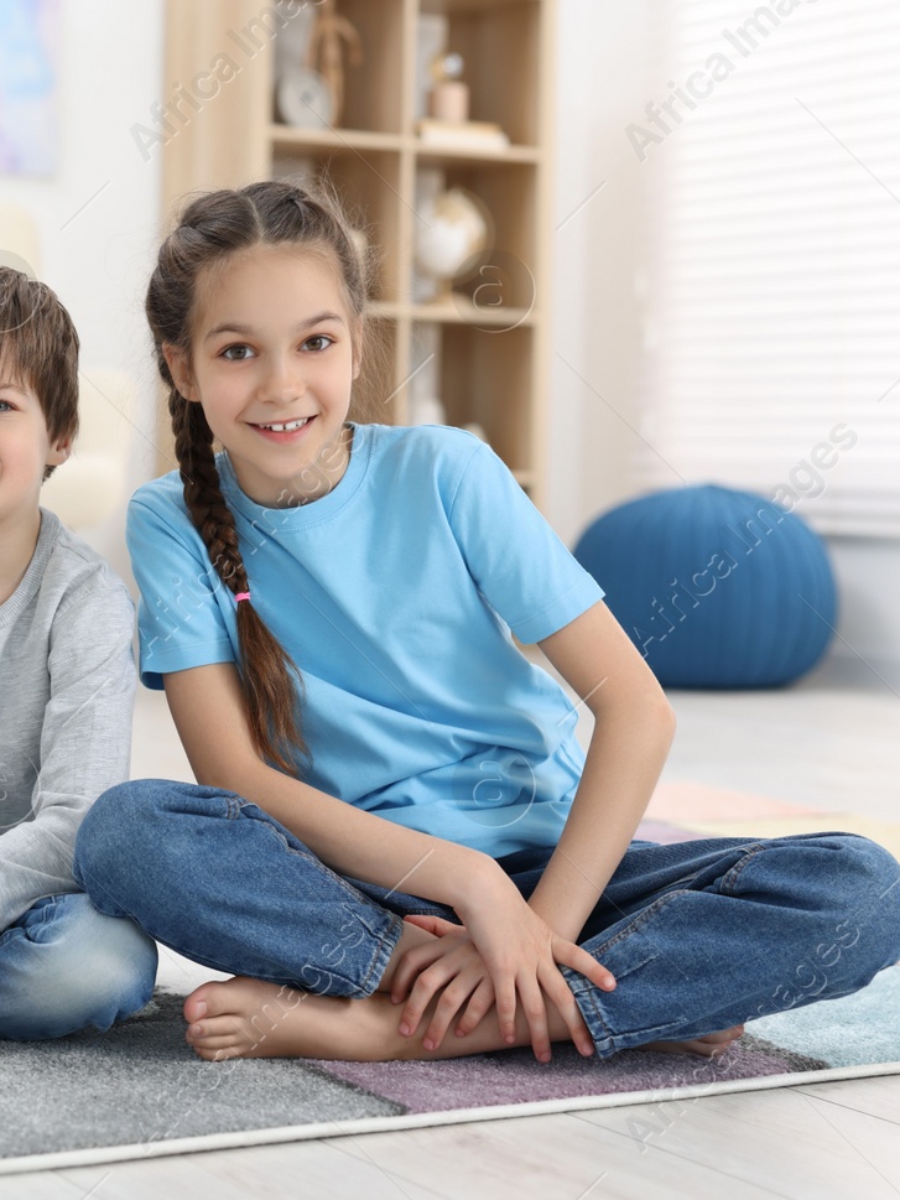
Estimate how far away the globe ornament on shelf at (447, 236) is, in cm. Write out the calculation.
Edges: (445, 189), (445, 297)
Real span ≈ 21.7 cm
Apparent span = 297 - 189 = 108 px
Focal length ≈ 2000 px
Distance from the camera = focal length * real span / apparent span = 2000 * 21.7 / 108 = 401.9 cm
